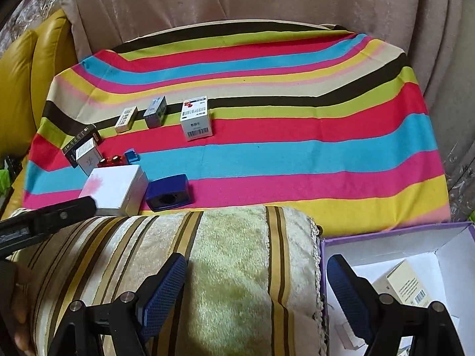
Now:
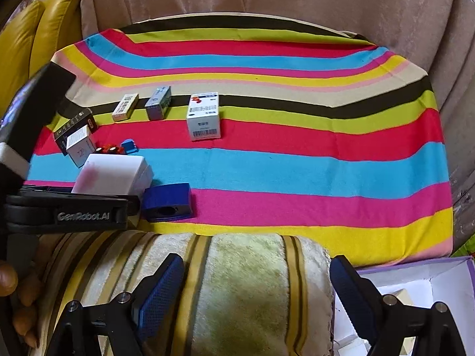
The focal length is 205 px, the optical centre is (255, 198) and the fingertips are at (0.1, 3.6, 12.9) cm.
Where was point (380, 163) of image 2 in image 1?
[364, 140]
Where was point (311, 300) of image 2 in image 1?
[293, 256]
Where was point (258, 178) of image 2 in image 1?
[248, 165]
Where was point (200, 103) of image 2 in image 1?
[192, 107]
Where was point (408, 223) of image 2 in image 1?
[397, 192]
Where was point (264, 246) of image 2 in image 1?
[248, 213]
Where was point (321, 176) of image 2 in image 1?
[307, 157]
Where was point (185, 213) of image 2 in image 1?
[184, 200]
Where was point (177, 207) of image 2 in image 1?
[176, 194]
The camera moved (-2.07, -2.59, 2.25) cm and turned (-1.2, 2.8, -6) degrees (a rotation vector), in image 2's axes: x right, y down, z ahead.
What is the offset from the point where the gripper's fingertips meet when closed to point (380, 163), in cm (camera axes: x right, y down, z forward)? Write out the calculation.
In image 1: (364, 140)
Lens distortion: too large to triangulate
Estimated depth ≈ 26.0 cm
Right of the camera ≈ 18.5 cm
Down from the camera ≈ -5.2 cm
Offset = (right, down, depth) - fingertips = (18.5, -5.2, 26.0) - (0.1, 3.6, 12.9) = (18.4, -8.8, 13.1) cm
Between the fingers? no
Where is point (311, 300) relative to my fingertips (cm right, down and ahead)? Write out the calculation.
In image 1: (293, 256)
Lens distortion: too large to triangulate
Estimated depth ≈ 11.8 cm
Right of the camera ≈ 3.6 cm
Down from the camera ≈ 6.6 cm
Offset = (right, down, depth) - fingertips = (3.6, 6.6, 11.8) - (0.1, 3.6, 12.9) = (3.5, 3.0, -1.1) cm
Between the fingers? no
